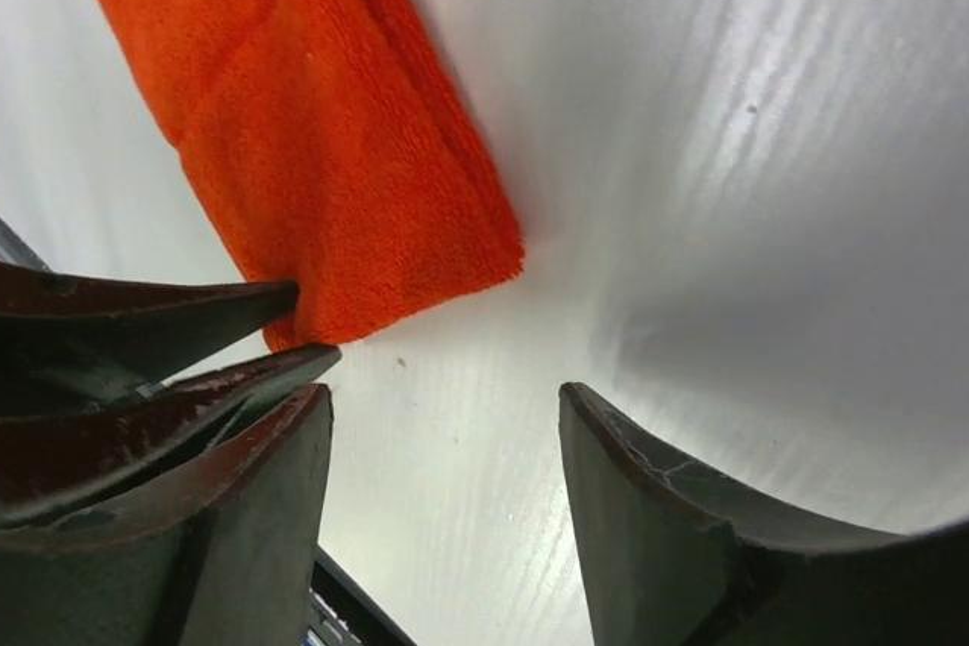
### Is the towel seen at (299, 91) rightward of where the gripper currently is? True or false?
False.

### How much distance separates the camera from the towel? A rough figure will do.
7in.

